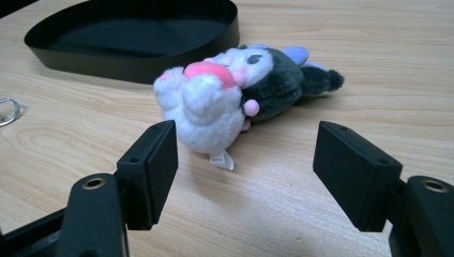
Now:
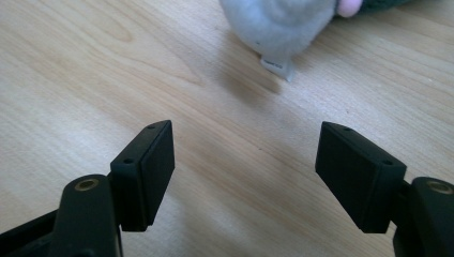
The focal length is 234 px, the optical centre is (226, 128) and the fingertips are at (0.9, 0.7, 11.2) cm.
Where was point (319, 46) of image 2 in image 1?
[254, 142]
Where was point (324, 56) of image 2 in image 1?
[261, 148]
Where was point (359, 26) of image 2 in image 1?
[280, 124]
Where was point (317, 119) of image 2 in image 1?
[266, 196]
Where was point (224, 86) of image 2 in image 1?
[184, 187]
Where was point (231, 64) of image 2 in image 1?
[189, 170]
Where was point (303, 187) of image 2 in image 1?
out of view
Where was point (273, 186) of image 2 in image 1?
out of view
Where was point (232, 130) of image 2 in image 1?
[194, 221]
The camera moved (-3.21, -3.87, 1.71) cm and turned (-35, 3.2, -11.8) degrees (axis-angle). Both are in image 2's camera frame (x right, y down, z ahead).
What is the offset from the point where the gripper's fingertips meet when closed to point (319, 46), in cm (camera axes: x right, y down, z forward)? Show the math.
Same point in image 1: (254, 142)
Lens distortion: small
Without the rotation = (254, 142) rotated by (35, -3.2, 11.8) degrees = (257, -9)
Shift in x = 257 - 319 = -62 px
Pixels from centre = 257 - 226 = 31 px
Depth = (focal length * move right - pixels from centre * move ahead) / shift = (234 * (-3.21) - 31 * 1.71) / (-62) = (-751.14 - 53.01) / (-62) = -804.15 / (-62) = 13.0 cm
Right of the camera = (x - centre x) * depth / focal length = (319 - 226) * 13.0 / 234 = 5.2 cm
Down from the camera = (y - centre y) * depth / focal length = (46 - 128) * 13.0 / 234 = -4.6 cm
From the fingertips = (right, down, depth) - fingertips = (5.2, -4.6, 13.0) - (0.9, 0.7, 11.2) = (4.3, -5.3, 1.8) cm
Would the fingertips close on that exact spot? no
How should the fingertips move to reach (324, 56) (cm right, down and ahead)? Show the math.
Same point in image 1: (261, 148)
Lens distortion: small
Without the rotation = (261, 148) rotated by (35, -3.2, 11.8) degrees = (262, 1)
Shift in x = 262 - 324 = -62 px
Pixels from centre = 262 - 226 = 36 px
Depth = (focal length * move right - pixels from centre * move ahead) / shift = (234 * (-3.21) - 36 * 1.71) / (-62) = (-751.14 - 61.56) / (-62) = -812.7 / (-62) = 13.1 cm
Right of the camera = (x - centre x) * depth / focal length = (324 - 226) * 13.1 / 234 = 5.5 cm
Down from the camera = (y - centre y) * depth / focal length = (56 - 128) * 13.1 / 234 = -4.0 cm
From the fingertips = (right, down, depth) - fingertips = (5.5, -4.0, 13.1) - (0.9, 0.7, 11.2) = (4.6, -4.7, 1.9) cm
Would the fingertips close on that exact spot? no
